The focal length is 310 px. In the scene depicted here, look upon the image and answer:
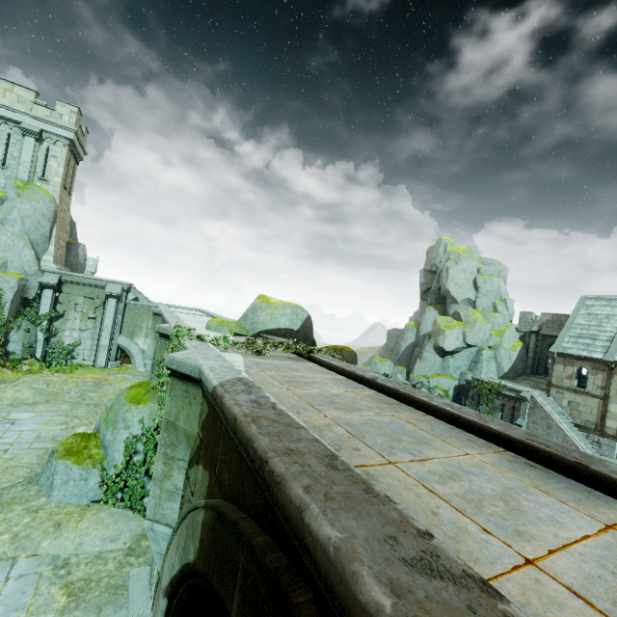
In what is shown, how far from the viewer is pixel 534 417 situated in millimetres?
26516

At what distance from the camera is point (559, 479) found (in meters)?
3.49

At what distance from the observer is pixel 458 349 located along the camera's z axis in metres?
34.5

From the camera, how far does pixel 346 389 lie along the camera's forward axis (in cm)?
621

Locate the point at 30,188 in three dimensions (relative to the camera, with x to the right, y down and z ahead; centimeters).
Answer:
(-1736, -749, 1925)

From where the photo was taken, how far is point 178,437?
18.2ft

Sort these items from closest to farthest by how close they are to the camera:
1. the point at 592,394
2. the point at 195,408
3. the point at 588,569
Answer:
the point at 588,569
the point at 195,408
the point at 592,394

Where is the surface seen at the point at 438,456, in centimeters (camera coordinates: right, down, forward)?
(150, 171, 357)

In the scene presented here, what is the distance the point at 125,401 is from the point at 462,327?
34.1 meters

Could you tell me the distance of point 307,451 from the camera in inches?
102

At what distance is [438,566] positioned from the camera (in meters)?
1.55

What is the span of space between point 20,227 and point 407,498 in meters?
25.0

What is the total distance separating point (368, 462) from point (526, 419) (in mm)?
31200

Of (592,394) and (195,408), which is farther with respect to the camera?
(592,394)

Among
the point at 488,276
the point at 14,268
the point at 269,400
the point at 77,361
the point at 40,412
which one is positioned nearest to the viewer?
the point at 269,400

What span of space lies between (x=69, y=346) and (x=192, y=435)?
67.9 ft

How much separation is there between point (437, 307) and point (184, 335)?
38.4 m

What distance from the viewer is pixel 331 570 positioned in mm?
1527

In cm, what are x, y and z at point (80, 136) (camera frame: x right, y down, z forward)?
(-1627, -1228, 2202)

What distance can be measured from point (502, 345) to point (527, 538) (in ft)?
121

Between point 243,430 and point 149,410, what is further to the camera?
point 149,410

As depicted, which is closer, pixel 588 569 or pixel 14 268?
pixel 588 569

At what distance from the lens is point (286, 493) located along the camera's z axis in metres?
2.03
